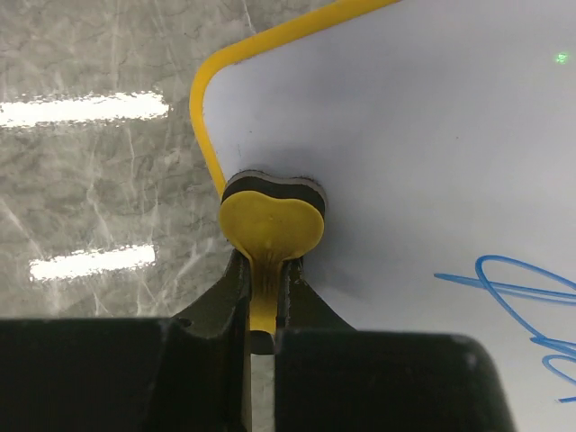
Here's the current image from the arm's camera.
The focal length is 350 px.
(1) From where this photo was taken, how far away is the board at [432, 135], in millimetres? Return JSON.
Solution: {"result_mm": 164}
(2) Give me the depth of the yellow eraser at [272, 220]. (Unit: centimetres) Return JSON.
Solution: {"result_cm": 12.2}
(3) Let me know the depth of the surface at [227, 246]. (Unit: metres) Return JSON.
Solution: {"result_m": 0.184}
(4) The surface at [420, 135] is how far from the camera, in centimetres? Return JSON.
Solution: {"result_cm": 16.4}
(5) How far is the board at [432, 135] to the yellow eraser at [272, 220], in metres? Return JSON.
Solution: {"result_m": 0.093}
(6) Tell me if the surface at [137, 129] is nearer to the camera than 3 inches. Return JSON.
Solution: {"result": false}
